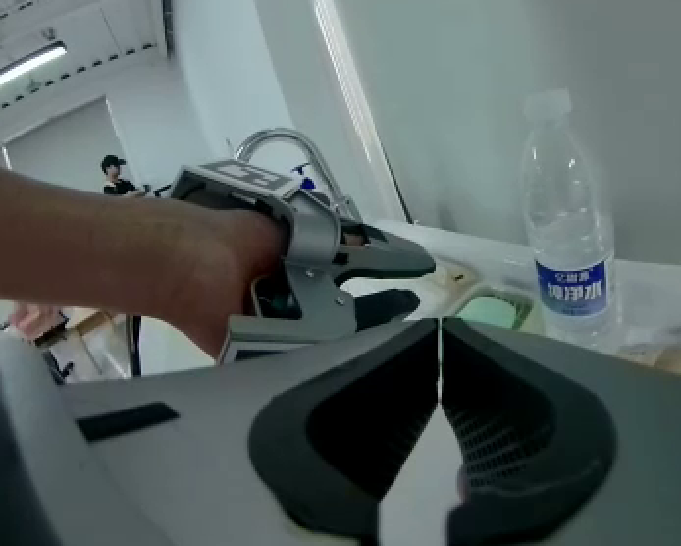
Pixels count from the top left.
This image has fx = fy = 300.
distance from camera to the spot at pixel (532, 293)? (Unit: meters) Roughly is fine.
0.26 meters
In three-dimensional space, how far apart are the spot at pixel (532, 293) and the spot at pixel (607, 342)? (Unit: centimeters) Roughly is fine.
9 centimeters
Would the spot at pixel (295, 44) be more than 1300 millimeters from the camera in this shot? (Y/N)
N
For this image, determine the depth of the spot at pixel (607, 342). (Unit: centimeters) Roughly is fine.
18 centimeters
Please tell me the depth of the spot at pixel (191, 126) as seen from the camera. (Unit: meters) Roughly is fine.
3.74 meters
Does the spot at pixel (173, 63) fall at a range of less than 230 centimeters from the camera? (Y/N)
N
